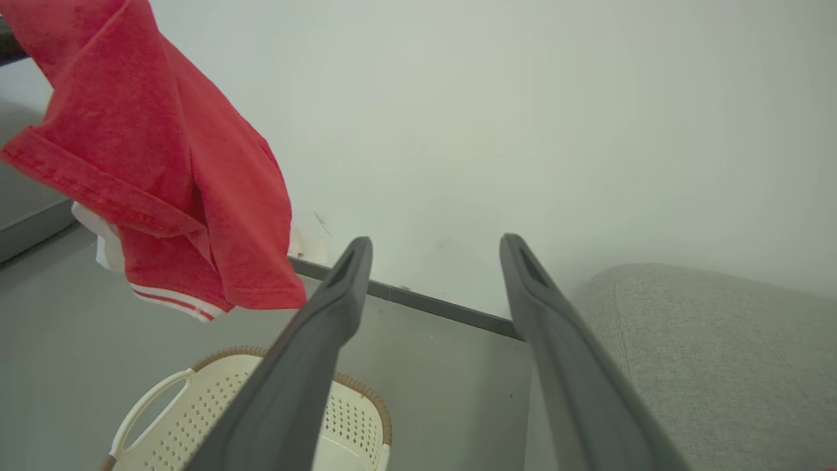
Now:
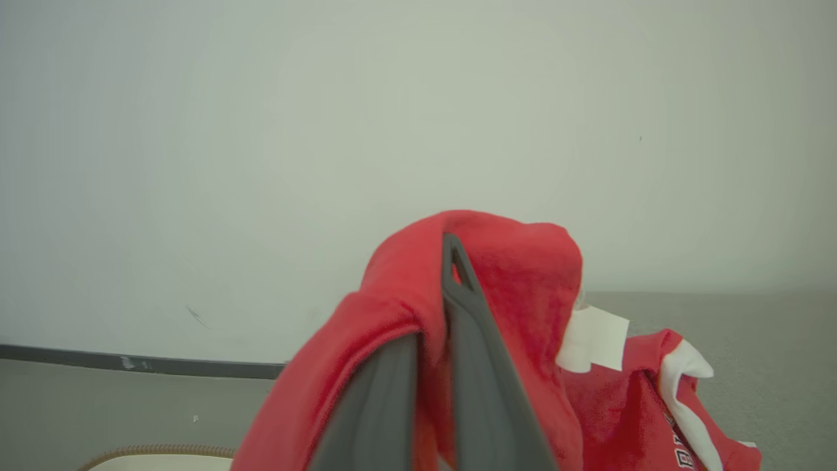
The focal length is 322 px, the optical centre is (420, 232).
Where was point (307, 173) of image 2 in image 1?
[467, 83]
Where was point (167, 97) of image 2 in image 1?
out of view
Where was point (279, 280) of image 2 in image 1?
[407, 214]
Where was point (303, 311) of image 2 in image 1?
[427, 252]
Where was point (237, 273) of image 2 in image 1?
[364, 199]
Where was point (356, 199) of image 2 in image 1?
[524, 126]
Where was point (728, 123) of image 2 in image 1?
out of view
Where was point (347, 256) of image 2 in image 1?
[493, 199]
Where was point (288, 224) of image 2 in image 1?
[430, 150]
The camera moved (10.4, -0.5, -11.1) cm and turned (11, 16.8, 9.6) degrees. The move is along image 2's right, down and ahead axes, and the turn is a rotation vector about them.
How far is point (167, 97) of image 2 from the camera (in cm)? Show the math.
Match in image 1: out of view, so can't triangulate
Depth ≈ 50.0 cm
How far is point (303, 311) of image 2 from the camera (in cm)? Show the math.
Match in image 1: (427, 252)
Lens distortion: small
With the camera's turn undone = (427, 252) rotated by (-11, -16.8, -9.6) degrees = (338, 324)
Shift in x = 338 - 303 = 35 px
Pixels from centre = 338 - 420 = -82 px
Depth = (focal length × move right - pixels from centre × move ahead) / shift = (322 × 10.4 - (-82) × (-11.1)) / 35 = (3348.8 - 910.2) / 35 = 2438.6 / 35 = 69.7 cm
